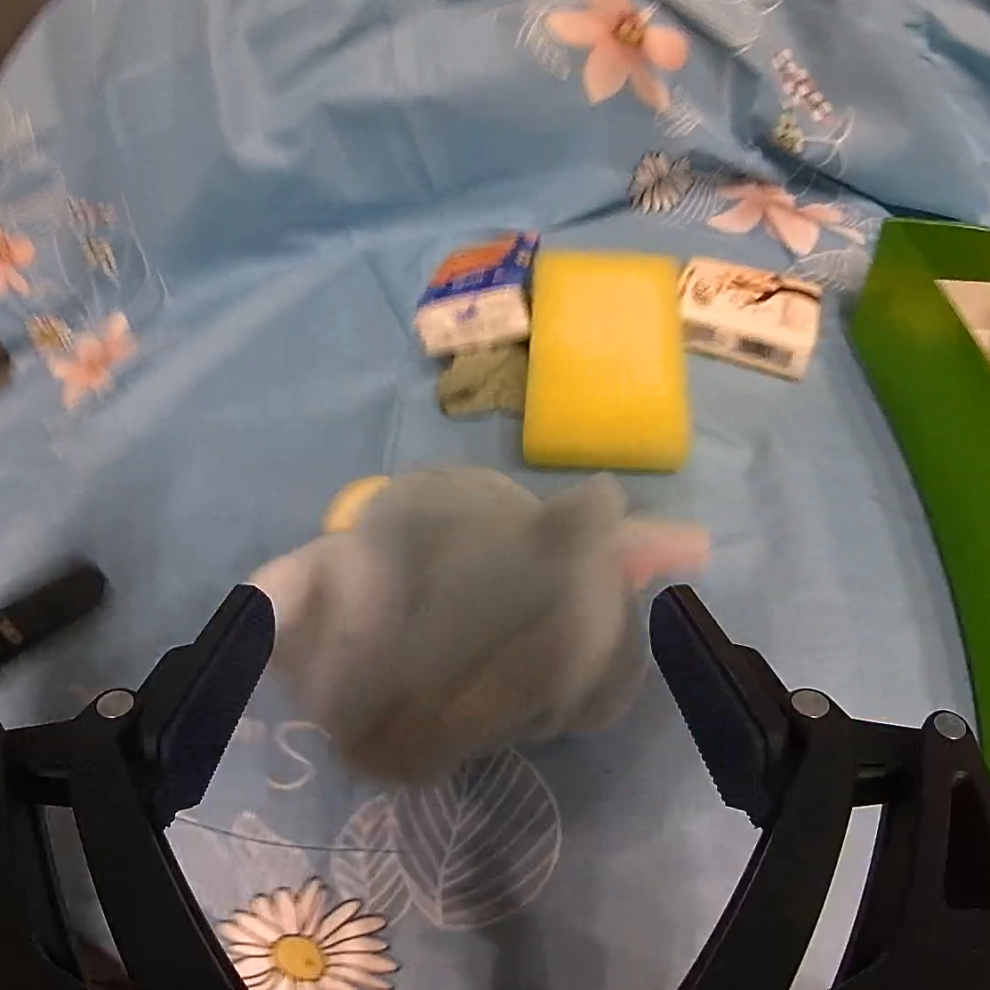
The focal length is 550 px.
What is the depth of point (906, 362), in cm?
17.7
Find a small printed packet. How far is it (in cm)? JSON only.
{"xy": [752, 317], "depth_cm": 22.4}
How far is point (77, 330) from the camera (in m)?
0.465
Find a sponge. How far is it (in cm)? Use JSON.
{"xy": [608, 401], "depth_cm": 20.2}
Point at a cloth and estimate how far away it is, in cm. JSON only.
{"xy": [336, 72], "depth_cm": 30.3}
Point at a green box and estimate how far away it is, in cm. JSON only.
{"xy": [905, 358], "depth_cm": 17.8}
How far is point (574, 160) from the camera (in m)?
0.325
